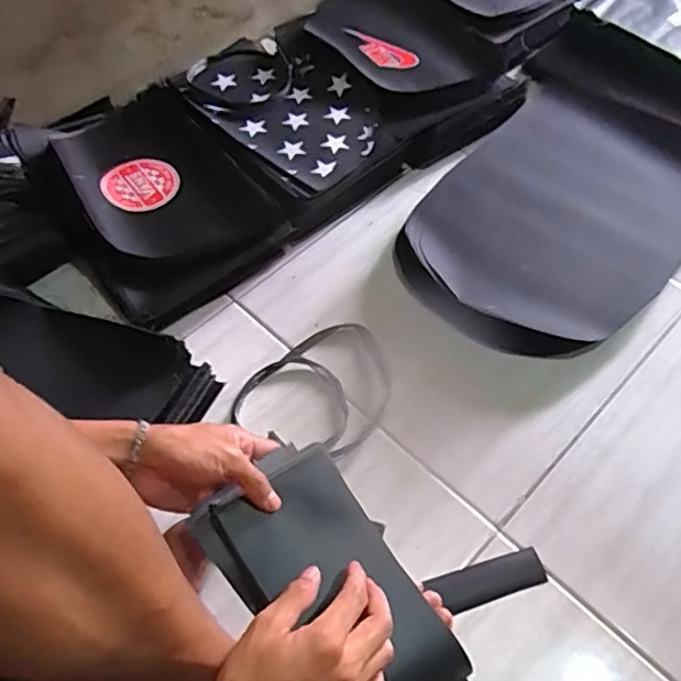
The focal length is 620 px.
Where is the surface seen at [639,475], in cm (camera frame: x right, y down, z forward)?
(30.4, 13.8, 61.4)

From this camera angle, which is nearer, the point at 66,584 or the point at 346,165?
the point at 66,584

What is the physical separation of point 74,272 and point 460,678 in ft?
2.05

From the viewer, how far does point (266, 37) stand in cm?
100.9

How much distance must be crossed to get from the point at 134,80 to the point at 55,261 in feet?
1.04

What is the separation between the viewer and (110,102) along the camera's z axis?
91.0cm

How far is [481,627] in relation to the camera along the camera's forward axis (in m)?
0.54

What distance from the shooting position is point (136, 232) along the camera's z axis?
755 millimetres

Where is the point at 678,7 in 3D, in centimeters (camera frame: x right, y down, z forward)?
(51.3, -50.6, 93.0)

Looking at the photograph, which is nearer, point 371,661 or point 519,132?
point 371,661

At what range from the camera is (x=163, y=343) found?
0.64 meters

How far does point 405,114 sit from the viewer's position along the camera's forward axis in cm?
86.5

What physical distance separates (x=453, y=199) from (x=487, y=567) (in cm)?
44.2

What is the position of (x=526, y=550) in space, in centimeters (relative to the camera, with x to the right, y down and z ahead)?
(17.8, 20.1, 58.1)

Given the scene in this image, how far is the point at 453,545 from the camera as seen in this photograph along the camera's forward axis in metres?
0.58

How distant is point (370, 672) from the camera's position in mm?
419

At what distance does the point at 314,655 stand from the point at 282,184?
553 mm

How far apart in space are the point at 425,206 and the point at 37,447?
0.64 meters

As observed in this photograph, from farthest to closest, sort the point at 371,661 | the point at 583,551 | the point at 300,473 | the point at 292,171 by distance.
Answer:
the point at 292,171, the point at 583,551, the point at 300,473, the point at 371,661

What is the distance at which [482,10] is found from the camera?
1.00m

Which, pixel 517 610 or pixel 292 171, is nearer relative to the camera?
pixel 517 610

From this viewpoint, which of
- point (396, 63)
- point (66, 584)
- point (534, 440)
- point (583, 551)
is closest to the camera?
point (66, 584)

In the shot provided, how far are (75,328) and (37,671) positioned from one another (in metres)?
0.42
